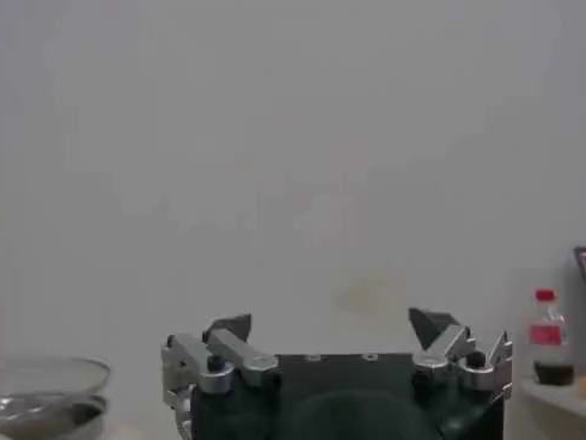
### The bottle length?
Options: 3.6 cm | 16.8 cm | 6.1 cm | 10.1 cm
16.8 cm

